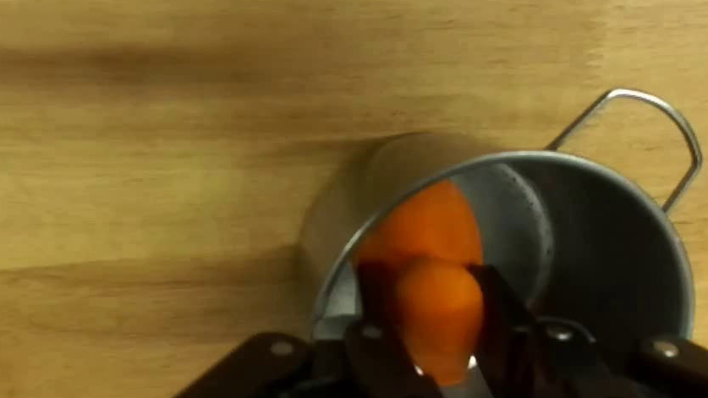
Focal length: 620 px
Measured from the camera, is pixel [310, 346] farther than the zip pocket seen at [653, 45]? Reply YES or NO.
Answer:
not visible
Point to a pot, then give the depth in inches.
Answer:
[617, 271], 7.1 in
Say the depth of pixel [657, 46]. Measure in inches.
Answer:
about 8.3 in
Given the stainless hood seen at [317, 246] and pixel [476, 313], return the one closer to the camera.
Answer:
can't see any stainless hood
